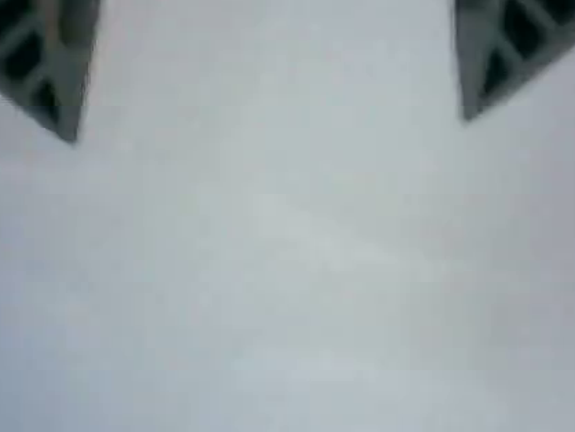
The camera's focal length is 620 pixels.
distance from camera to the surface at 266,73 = 20.3 cm
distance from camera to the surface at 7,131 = 18.3 cm
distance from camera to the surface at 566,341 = 21.6 cm
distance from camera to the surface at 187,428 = 18.6 cm
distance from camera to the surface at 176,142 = 19.4 cm
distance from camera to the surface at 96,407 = 18.0 cm
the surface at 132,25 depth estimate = 19.4 cm
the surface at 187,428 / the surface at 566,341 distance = 12.7 cm
